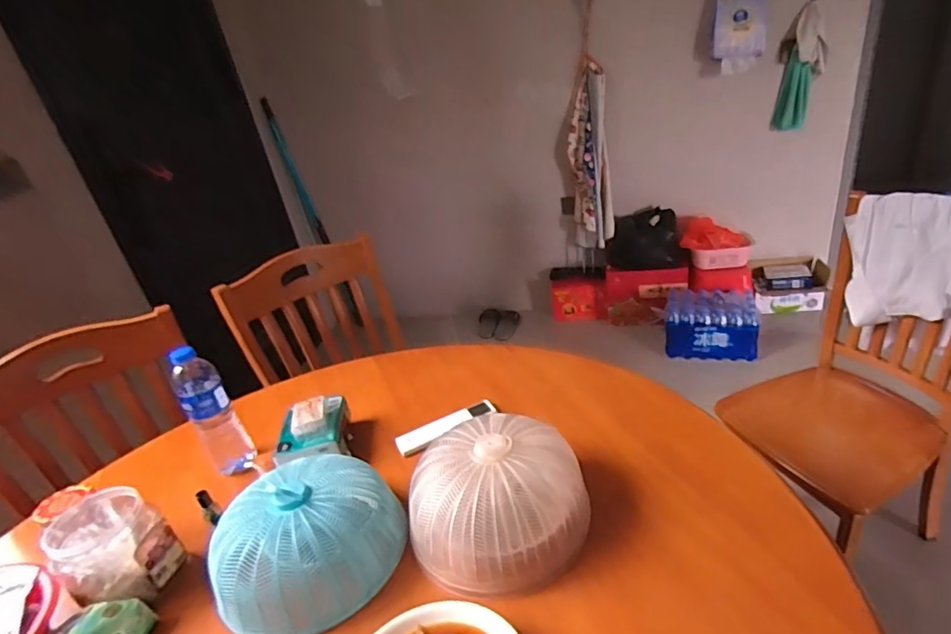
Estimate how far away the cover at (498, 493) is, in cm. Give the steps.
Edges: (407, 501), (590, 501)
Real size ≈ 24.4 cm
Apparent size = 590 − 407 = 183 px
Focal length ≈ 530 px
Depth = focal length × real size ÷ apparent size = 530 × 24.4 ÷ 183 = 70.7 cm
